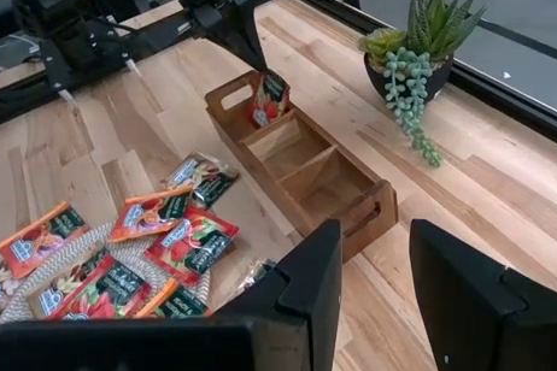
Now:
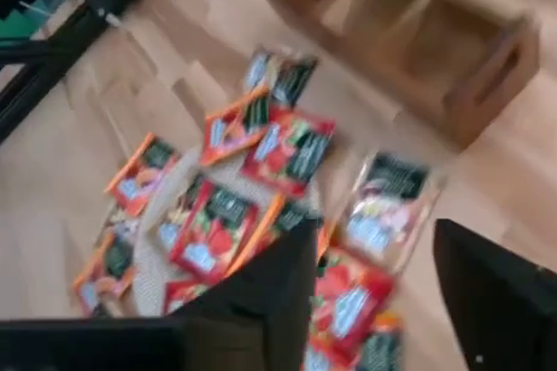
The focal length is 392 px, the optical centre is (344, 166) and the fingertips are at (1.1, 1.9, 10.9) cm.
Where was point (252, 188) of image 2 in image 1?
[150, 270]
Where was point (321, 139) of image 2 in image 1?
[223, 240]
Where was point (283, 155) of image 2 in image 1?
[187, 247]
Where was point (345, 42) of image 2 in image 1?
[262, 168]
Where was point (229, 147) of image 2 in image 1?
[140, 230]
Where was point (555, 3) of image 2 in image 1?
[416, 176]
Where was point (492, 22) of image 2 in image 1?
[370, 179]
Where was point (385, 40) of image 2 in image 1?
[292, 174]
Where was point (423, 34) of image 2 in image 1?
[322, 177]
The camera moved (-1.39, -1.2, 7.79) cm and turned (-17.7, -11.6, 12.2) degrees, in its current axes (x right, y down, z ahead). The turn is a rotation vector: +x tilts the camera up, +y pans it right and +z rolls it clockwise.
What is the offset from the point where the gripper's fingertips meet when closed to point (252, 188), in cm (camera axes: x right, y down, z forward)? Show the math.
Same point in image 1: (150, 270)
Lens distortion: small, but there's too little parallax to triangulate reliably
Depth by eye ≈ 32.9 cm
Right of the camera = (x - centre x) * depth / focal length = (252 - 344) * 32.9 / 392 = -7.7 cm
Down from the camera = (y - centre y) * depth / focal length = (188 - 166) * 32.9 / 392 = 1.8 cm
Offset = (right, down, depth) - fingertips = (-7.7, 1.8, 32.9) - (1.1, 1.9, 10.9) = (-8.8, -0.1, 22.0) cm
Between the fingers? no
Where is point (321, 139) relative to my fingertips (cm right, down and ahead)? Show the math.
Same point in image 1: (223, 240)
Lens distortion: small
Without the rotation = (223, 240) rotated by (17.7, 11.6, -12.2) degrees = (312, 132)
Shift in x = 312 - 321 = -9 px, too small to triangulate
Depth by eye ≈ 30.7 cm
Right of the camera = (x - centre x) * depth / focal length = (321 - 344) * 30.7 / 392 = -1.8 cm
Down from the camera = (y - centre y) * depth / focal length = (139 - 166) * 30.7 / 392 = -2.1 cm
Offset = (right, down, depth) - fingertips = (-1.8, -2.1, 30.7) - (1.1, 1.9, 10.9) = (-2.9, -4.0, 19.8) cm
Between the fingers? no
